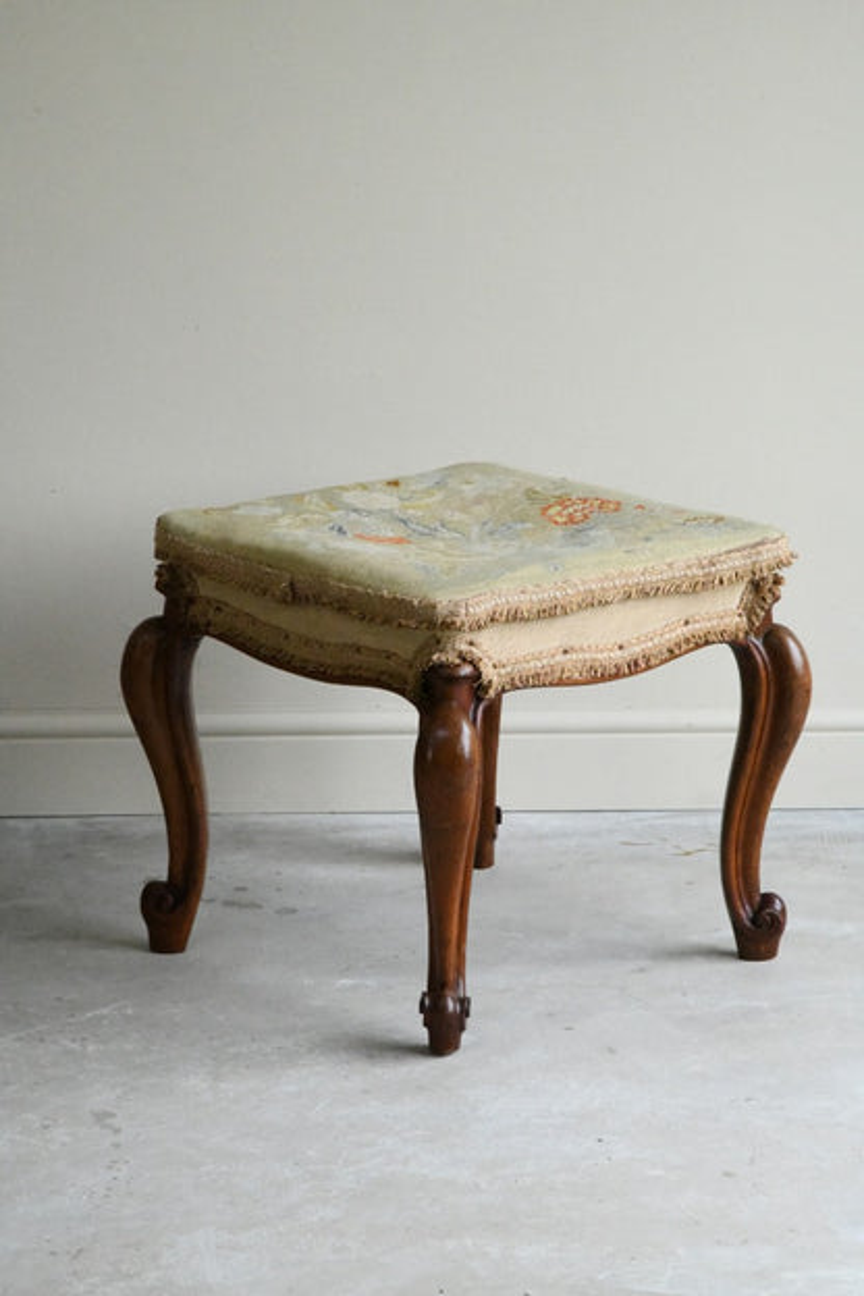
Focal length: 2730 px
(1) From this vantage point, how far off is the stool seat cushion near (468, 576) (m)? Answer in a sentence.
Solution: Measured from the camera, the stool seat cushion near (468, 576) is 2.57 m away.
